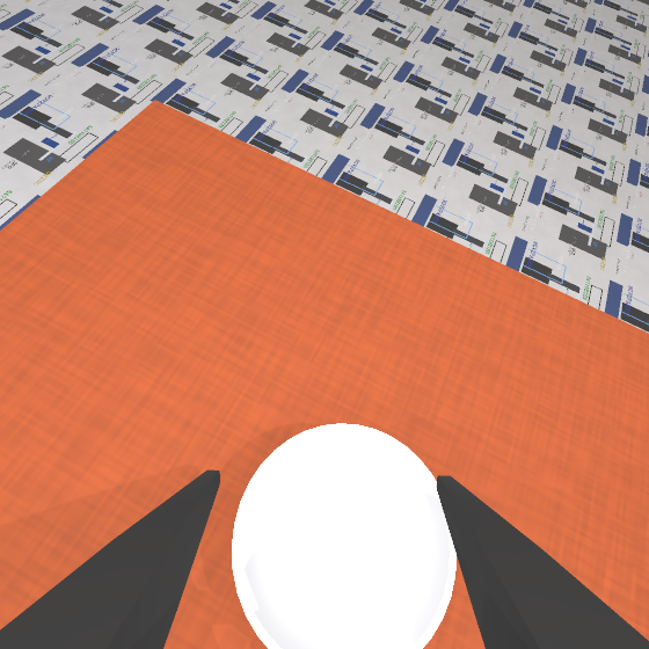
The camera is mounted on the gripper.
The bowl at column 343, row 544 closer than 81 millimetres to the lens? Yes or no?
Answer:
No.
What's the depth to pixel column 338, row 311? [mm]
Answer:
231 millimetres from the camera.
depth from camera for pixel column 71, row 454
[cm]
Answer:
Around 18.1 centimetres.
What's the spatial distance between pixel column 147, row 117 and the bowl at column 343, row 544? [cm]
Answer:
roughly 29.7 centimetres
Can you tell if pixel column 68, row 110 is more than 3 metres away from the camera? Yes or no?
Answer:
No.
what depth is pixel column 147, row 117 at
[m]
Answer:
Approximately 0.278 metres.
